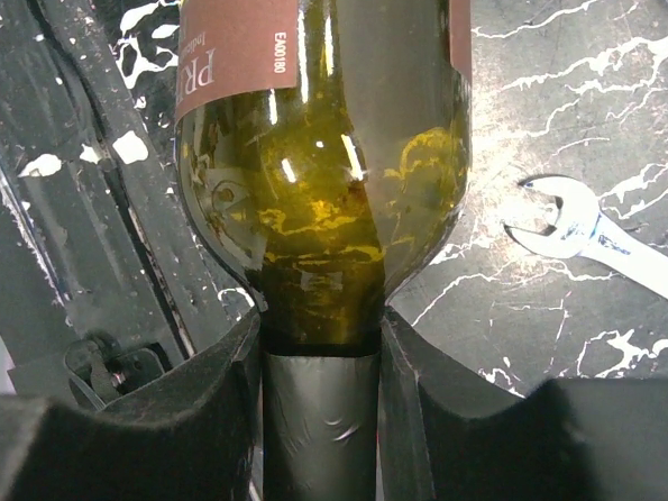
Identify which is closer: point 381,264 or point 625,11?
point 381,264

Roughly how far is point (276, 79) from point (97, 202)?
0.25 metres

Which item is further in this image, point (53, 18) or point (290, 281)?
point (53, 18)

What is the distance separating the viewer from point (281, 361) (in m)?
0.11

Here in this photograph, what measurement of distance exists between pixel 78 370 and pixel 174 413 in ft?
0.98

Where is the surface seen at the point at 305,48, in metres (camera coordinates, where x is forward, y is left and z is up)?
(0.091, 0.005, 0.038)

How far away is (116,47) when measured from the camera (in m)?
0.28

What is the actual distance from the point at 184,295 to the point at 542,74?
0.794ft

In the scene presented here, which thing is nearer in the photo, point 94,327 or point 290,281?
point 290,281

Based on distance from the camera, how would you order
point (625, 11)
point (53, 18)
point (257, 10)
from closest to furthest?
point (257, 10), point (625, 11), point (53, 18)

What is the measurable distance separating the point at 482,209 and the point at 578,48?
0.09 m

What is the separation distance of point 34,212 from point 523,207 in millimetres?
299

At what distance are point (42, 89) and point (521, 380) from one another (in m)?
0.34

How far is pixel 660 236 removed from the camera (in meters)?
0.26

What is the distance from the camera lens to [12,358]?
32.9 centimetres

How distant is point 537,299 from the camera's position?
273 mm

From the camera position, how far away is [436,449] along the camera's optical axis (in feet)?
0.21

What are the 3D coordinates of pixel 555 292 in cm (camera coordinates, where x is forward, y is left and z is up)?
(27.1, -12.3, -2.3)

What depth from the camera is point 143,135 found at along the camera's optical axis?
292 mm

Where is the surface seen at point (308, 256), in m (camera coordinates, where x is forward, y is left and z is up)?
(0.101, 0.005, -0.001)

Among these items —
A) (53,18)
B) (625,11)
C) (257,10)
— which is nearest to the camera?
(257,10)

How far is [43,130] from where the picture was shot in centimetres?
29.9

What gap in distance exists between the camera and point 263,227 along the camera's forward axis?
100mm
